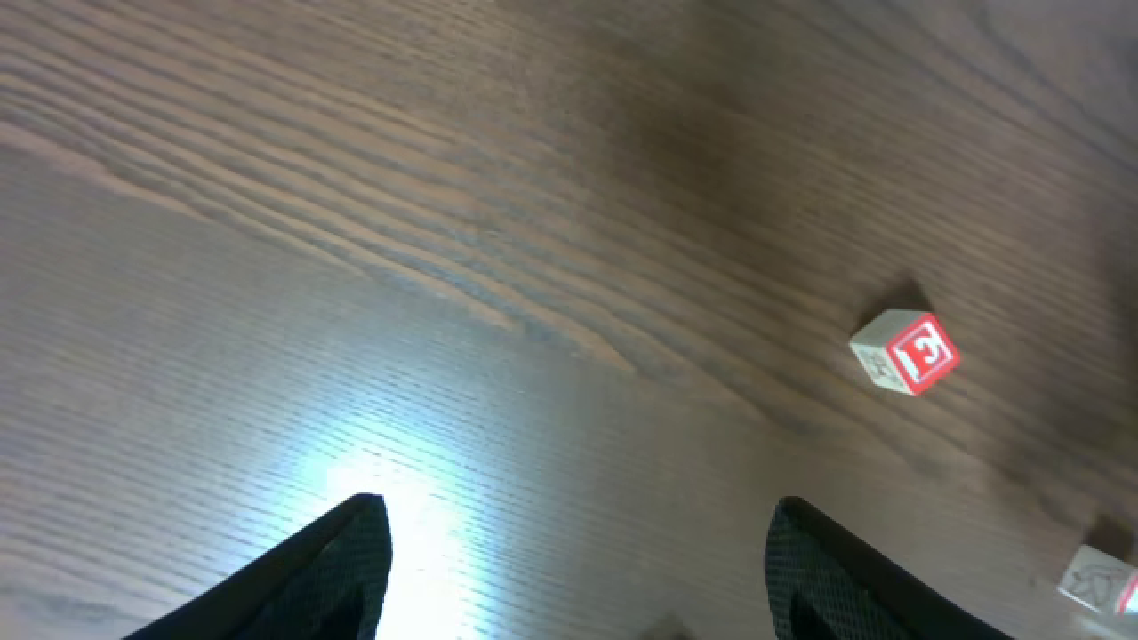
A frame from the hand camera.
The block near (902, 347) appears at a camera distance of 273 mm.
The breadth of the block near (902, 347) is about 40 mm.
